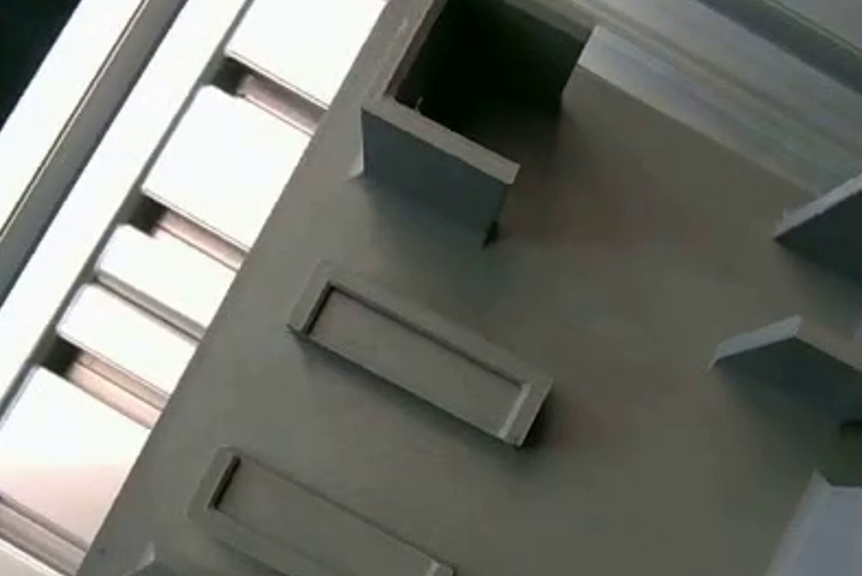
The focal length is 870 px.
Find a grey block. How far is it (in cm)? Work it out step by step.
Location: (346, 316)
Endpoints: (305, 292), (536, 413)
Apparent size = √((536 − 305)² + (413 − 292)²) = 261 px
True size ≈ 5.7 cm
Distance = focal length × true size ÷ apparent size = 870 × 5.7 ÷ 261 = 19.0 cm
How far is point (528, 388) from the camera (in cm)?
18.9
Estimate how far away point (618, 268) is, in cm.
20.2
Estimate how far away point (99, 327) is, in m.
0.208
